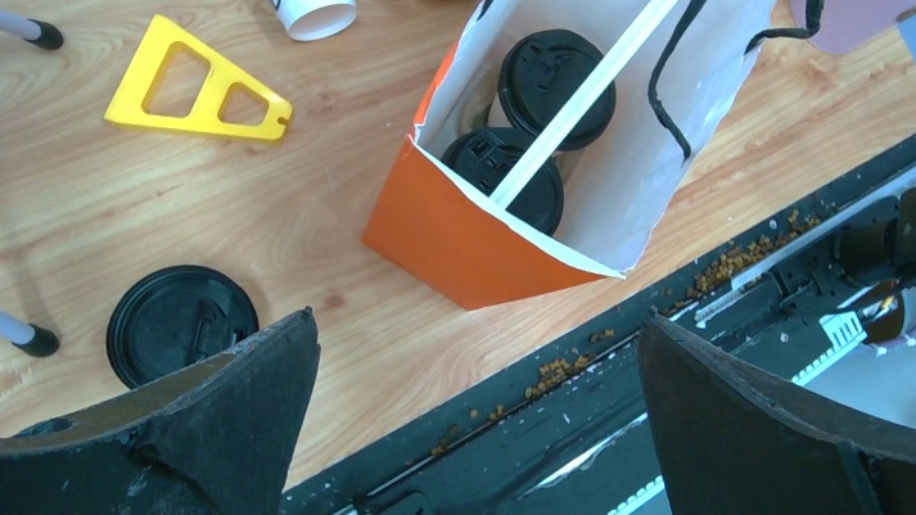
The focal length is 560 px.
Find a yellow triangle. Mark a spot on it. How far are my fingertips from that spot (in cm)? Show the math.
Where the fingertips would meet: at (477, 322), depth ≈ 14.9 cm
Yellow triangle: at (167, 39), depth ≈ 43.6 cm
Ahead = object depth − fingertip depth = 43.6 − 14.9 = 28.7 cm
Right of the fingertips ≈ -24.8 cm
Down from the fingertips ≈ -19.0 cm
Total distance = √(ahead² + right² + down²) = √(28.7² + (-24.8)² + (-19.0)²) = 42.4 cm
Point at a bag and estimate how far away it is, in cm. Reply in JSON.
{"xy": [663, 0], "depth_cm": 31.4}
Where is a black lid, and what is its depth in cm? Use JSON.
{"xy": [183, 315], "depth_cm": 38.1}
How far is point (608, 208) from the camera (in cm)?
31.7
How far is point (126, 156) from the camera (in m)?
0.429
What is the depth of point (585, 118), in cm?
39.7
